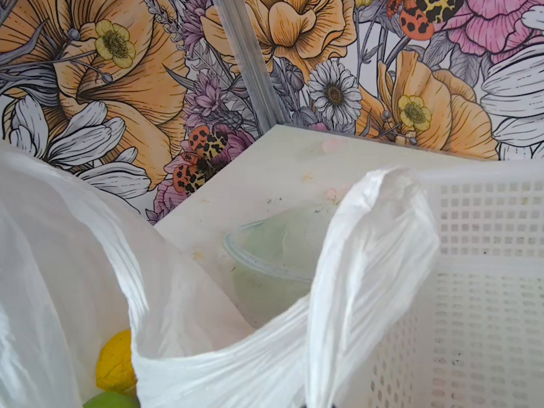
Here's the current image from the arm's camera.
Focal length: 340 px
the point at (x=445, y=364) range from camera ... 28.4 cm
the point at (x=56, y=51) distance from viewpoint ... 55.8 cm
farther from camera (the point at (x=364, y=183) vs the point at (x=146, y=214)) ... The point at (x=146, y=214)
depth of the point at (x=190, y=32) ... 67.4 cm
